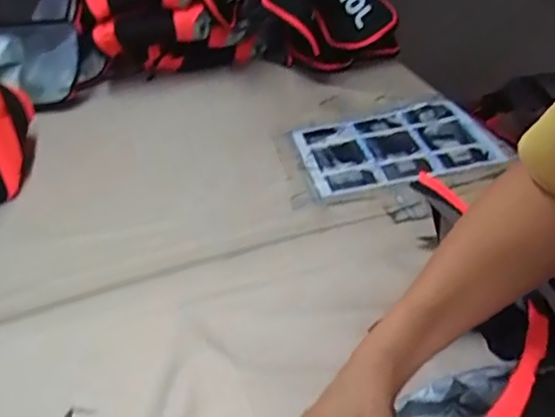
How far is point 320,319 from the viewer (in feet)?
2.160

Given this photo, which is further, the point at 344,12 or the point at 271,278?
the point at 344,12

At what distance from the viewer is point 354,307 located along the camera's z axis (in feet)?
2.197

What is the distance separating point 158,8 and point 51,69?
0.801 feet

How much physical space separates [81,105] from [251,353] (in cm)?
73.2

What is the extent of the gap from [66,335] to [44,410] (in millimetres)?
89

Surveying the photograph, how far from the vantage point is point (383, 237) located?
0.756m

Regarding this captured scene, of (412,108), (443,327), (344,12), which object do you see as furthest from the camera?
(344,12)

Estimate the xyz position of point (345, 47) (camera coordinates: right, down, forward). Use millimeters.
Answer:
(132, -313, 1124)

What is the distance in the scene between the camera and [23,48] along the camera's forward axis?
1115 mm

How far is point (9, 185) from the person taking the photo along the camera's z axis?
90.0 cm

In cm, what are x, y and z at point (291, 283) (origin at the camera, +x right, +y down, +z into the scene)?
(1.7, 9.1, 70.0)

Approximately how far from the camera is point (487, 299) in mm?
461

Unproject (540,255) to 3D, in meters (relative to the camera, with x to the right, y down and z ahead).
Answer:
(0.211, 0.038, 0.463)

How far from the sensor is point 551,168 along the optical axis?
404 mm

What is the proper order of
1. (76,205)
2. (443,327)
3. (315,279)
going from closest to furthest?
(443,327)
(315,279)
(76,205)

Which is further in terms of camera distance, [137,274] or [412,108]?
[412,108]

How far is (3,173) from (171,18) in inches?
18.50

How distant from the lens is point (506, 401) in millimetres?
445

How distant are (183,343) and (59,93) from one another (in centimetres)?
74.3

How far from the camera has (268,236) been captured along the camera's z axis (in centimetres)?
77.1

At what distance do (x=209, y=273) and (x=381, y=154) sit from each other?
353mm

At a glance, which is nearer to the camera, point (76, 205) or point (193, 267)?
point (193, 267)
